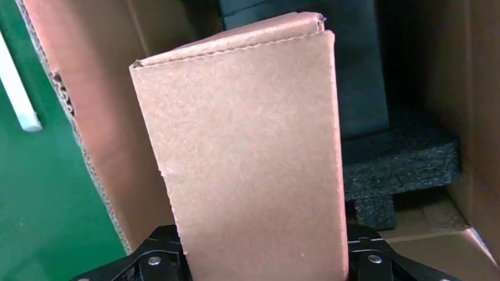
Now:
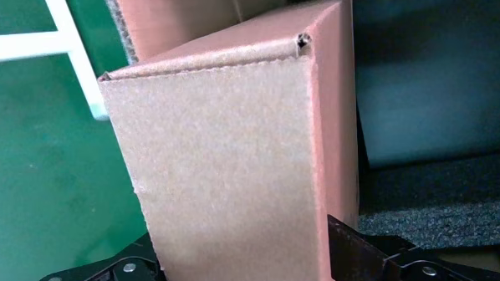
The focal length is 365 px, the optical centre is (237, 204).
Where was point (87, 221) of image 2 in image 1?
[15, 238]
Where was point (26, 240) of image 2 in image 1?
out of view
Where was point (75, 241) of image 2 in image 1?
[2, 260]
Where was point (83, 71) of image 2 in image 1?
[10, 83]
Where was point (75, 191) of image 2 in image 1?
[2, 206]
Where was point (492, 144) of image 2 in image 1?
[346, 131]
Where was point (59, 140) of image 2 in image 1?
out of view
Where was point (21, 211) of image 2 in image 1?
out of view
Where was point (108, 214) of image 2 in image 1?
[38, 230]
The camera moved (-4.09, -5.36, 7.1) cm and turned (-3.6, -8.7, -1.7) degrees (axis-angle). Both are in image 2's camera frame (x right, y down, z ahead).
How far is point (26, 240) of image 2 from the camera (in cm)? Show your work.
Match in image 1: out of view, so can't triangulate
Depth: about 179.8 cm
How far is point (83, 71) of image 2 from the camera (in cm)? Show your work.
Match in image 1: (10, 83)
Lens distortion: small
Without the rotation = (10, 83) rotated by (3.6, 8.7, 1.7) degrees = (80, 62)
Parallax in y = 62 - 71 = -9 px, too small to triangulate
Depth: about 115.4 cm
